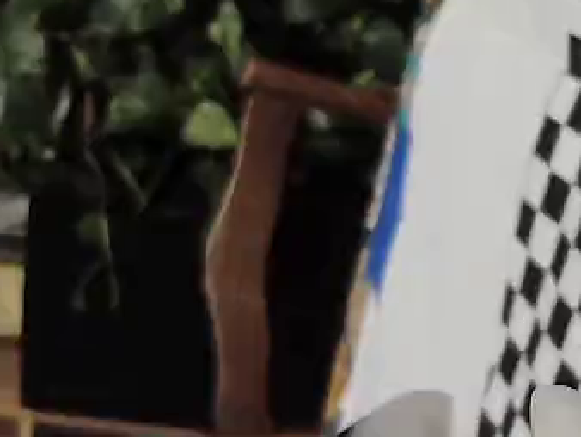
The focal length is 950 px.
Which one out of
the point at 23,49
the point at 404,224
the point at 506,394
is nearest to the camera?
the point at 506,394

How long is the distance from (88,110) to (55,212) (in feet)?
0.493

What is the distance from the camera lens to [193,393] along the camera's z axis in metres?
1.261

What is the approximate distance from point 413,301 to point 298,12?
21.30 inches

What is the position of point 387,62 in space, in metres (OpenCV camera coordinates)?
(0.100, -0.165, 0.988)

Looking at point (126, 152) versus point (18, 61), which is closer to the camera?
point (18, 61)

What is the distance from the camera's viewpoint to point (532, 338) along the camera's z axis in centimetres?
39.1

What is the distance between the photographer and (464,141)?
500 millimetres

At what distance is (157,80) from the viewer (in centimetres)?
98.4

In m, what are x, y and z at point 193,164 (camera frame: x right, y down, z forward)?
(-0.111, -0.061, 1.055)

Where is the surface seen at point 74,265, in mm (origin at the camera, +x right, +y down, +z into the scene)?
(-272, 56, 1134)

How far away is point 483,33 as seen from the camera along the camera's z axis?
49.5cm

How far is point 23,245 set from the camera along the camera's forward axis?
4.099 ft

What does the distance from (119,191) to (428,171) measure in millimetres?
575

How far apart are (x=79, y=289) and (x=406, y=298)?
679mm

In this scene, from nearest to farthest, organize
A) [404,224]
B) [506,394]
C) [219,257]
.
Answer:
[506,394] < [404,224] < [219,257]

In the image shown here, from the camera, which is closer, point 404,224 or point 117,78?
point 404,224

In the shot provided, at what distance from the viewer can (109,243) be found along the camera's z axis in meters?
1.108

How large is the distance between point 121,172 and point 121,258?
0.450 ft

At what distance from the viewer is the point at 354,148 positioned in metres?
1.063

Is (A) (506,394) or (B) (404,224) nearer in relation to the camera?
(A) (506,394)

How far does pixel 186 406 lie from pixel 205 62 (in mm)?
505

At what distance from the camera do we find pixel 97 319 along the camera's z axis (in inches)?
46.60
